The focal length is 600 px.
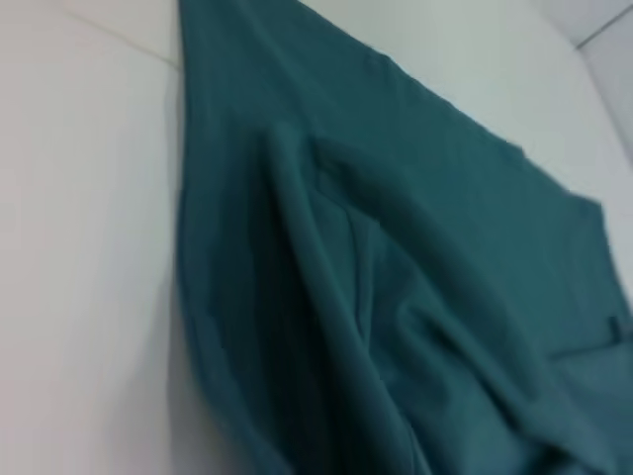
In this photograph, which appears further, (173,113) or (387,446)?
(173,113)

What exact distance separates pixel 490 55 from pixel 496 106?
0.099 metres

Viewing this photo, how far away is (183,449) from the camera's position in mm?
215

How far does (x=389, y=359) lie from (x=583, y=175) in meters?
0.542

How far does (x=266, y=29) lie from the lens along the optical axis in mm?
386

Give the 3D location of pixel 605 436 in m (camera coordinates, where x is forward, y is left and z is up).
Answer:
(0.436, -0.212, -0.140)

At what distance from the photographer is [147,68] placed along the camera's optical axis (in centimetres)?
29.6

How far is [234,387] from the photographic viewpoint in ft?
0.770

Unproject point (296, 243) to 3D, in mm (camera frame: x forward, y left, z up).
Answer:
(292, 7, -1)

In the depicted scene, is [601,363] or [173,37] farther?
[601,363]

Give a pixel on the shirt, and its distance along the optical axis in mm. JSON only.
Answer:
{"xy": [396, 298], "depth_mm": 307}

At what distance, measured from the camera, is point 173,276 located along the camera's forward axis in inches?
9.72

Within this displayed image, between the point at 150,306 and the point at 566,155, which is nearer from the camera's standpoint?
the point at 150,306

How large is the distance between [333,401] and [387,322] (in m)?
0.058

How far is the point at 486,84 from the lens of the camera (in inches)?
25.14

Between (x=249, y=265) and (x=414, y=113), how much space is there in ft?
0.837

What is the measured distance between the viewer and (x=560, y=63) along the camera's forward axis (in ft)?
2.974

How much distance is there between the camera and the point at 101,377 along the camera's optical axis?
207mm
